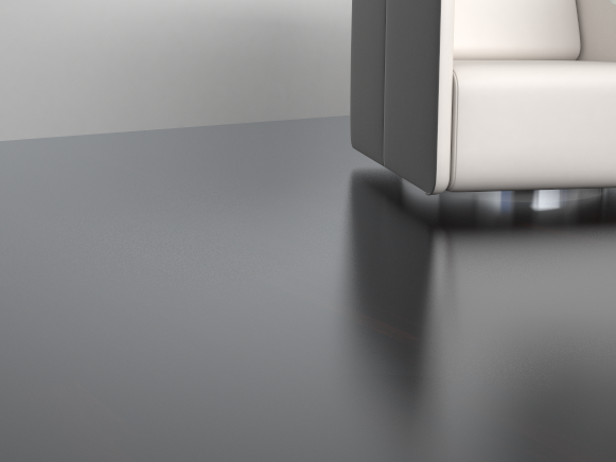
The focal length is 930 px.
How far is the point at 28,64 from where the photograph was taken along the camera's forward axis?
355 cm

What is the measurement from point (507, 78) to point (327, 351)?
1.14m

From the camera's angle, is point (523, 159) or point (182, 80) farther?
point (182, 80)

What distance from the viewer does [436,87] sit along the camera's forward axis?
7.56 feet

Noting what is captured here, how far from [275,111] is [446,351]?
9.57ft

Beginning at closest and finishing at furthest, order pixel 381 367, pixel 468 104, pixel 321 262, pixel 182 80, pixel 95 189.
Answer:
pixel 381 367
pixel 321 262
pixel 468 104
pixel 95 189
pixel 182 80

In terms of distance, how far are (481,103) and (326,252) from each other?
62 cm

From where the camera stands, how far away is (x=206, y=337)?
152 centimetres

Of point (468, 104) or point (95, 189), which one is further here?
point (95, 189)

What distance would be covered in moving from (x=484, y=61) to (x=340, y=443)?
1.59m

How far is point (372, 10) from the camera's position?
9.22 feet

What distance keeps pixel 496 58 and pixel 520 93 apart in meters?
0.61

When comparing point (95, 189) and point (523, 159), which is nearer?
point (523, 159)

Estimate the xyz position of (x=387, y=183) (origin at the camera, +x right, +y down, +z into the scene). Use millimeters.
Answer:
(239, -142, 2806)

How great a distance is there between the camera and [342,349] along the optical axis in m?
1.48

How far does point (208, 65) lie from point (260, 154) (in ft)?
2.84

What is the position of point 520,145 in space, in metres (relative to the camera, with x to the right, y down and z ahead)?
(0.54, -0.22, 2.37)

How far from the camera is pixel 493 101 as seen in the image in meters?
2.33

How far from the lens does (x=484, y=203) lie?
100 inches

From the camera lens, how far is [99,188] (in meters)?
2.69

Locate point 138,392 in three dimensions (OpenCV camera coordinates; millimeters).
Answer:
(-230, 217, 1315)

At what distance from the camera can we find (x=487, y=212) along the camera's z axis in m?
2.44

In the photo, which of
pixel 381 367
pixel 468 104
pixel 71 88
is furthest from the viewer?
pixel 71 88
